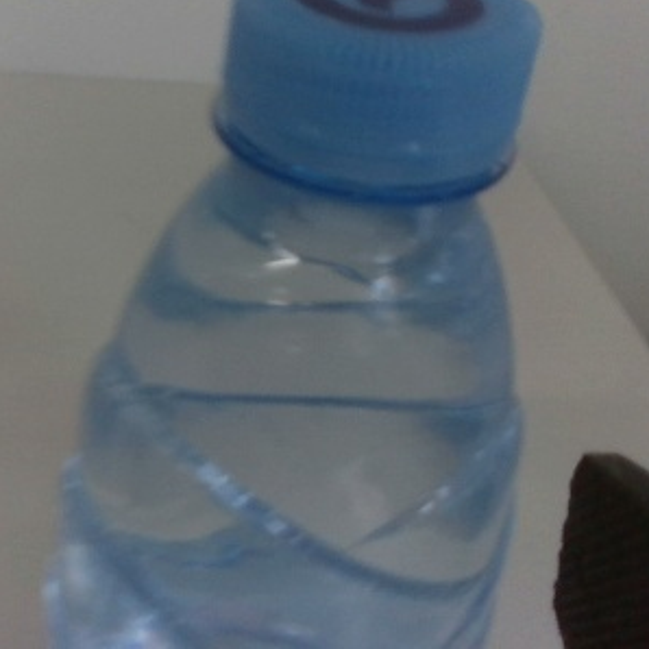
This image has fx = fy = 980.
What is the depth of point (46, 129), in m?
0.404
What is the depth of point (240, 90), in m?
0.447
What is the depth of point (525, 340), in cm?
32.4
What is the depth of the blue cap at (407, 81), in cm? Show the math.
Real span ≈ 14.7 cm
Opposite edges: (226, 49), (524, 102)
Apparent span = sqrt((524 - 226)^2 + (102 - 49)^2) = 303 px
Depth = focal length * real span / apparent span = 980 * 14.7 / 303 = 47.5 cm
